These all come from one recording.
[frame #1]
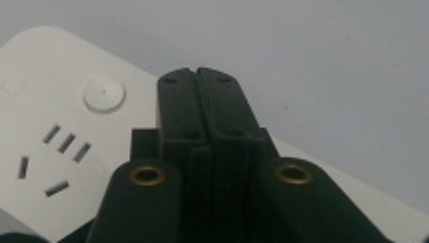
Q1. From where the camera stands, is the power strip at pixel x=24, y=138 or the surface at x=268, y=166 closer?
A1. surface at x=268, y=166

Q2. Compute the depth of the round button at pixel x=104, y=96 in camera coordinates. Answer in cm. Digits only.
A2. 14.9

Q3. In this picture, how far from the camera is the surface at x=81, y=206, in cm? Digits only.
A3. 13.2

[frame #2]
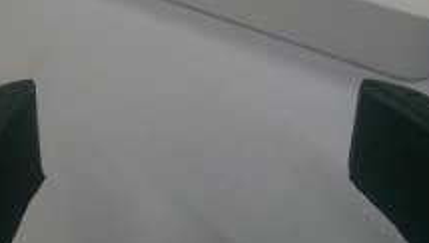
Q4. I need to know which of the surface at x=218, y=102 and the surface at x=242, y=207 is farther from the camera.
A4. surface at x=218, y=102

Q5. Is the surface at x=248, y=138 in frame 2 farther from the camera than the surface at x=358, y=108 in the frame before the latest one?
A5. no

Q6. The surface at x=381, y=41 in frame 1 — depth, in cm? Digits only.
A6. 22.5

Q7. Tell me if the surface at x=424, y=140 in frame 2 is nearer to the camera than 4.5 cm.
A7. no

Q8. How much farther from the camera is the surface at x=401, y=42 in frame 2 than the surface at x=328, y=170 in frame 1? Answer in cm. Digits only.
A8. 2.6

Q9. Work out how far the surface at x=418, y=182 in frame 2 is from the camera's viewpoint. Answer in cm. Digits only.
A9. 8.7

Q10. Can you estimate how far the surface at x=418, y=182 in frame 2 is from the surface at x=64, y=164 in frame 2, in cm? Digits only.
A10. 10.9

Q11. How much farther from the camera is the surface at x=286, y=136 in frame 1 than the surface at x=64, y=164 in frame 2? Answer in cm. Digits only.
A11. 4.2

